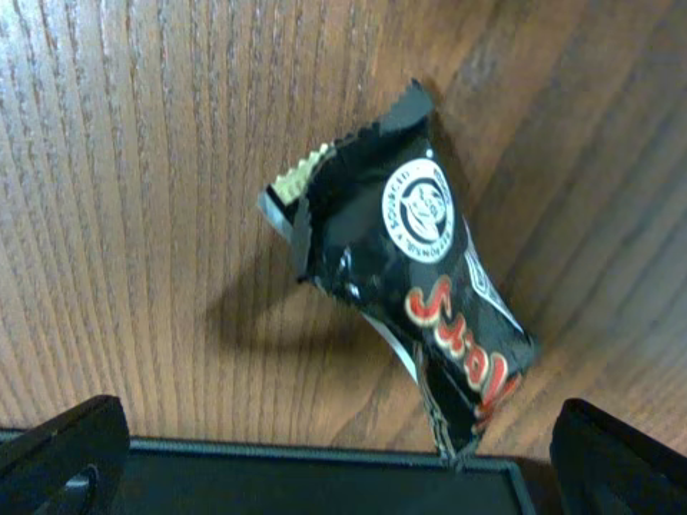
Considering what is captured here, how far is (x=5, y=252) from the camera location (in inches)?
3.82

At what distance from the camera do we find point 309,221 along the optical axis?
0.07 meters

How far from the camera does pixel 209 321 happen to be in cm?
11.2

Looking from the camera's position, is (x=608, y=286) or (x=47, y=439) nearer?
(x=47, y=439)

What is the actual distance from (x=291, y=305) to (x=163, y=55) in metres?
0.06

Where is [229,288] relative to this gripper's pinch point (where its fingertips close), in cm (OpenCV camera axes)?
(-2.3, -2.7, 1.1)

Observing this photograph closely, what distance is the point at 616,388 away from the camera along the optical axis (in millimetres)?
137

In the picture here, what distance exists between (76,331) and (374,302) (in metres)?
0.08

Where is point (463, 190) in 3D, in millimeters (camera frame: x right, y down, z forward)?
(23, -13, 92)

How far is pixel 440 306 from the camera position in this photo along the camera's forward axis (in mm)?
80

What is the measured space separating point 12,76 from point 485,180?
0.09 meters

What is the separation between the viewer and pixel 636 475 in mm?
69

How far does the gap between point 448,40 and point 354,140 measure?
2.2 cm

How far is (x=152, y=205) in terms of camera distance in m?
0.09

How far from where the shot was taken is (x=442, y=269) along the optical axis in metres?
0.08

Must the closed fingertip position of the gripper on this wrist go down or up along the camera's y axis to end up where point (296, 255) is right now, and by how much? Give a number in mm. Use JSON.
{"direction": "up", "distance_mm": 34}

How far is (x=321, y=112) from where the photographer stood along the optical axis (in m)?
0.08

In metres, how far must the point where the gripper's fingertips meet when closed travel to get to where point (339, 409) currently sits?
0.04

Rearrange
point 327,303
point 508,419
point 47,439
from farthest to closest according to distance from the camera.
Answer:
point 508,419, point 327,303, point 47,439

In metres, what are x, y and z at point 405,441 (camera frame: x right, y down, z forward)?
(0.020, 0.060, 0.151)

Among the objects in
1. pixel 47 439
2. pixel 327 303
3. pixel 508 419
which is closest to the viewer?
pixel 47 439

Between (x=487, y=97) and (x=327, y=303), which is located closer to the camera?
(x=487, y=97)

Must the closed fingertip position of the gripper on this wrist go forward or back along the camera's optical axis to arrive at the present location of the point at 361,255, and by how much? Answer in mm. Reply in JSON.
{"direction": "back", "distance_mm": 23}

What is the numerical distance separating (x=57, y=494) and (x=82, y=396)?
5.6 centimetres

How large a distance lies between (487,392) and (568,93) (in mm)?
58

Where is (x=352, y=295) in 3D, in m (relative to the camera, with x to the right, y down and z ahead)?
(0.001, 0.006, 0.074)

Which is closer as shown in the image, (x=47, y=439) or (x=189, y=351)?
(x=47, y=439)
